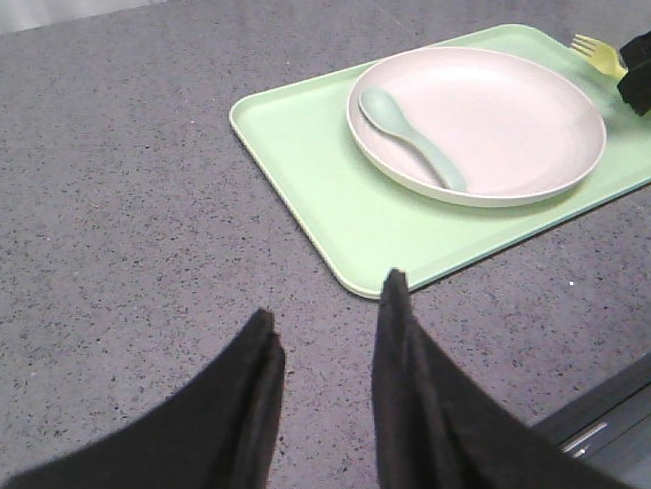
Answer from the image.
In three-dimensional space, how far apart are the point at column 557, row 473 and the point at column 94, row 118, in centimetres?
=> 54.9 centimeters.
Estimate depth: the point at column 17, row 21. Measure in centimetres.
=> 65.6 centimeters.
what is distance of the point at column 404, row 306 to the camera
Measure in centimetres.
=> 12.1 centimeters.
Are the camera and the point at column 557, row 473 less than 3.4 centimeters apart? Return a boolean.
=> False
depth of the point at column 243, row 391
Measure in centimetres.
=> 8.6 centimeters.
Determine the distance from the point at column 17, row 21 to the point at column 630, row 286. Measure in centimetres.
=> 69.3 centimeters.
Please determine whether the point at column 282, row 449 is closer to the camera than the point at column 94, row 118. Return a boolean.
=> True
Work out how far the point at column 630, row 286 is from the camera's viewpoint. Measure in centimetres.
=> 39.7 centimeters.
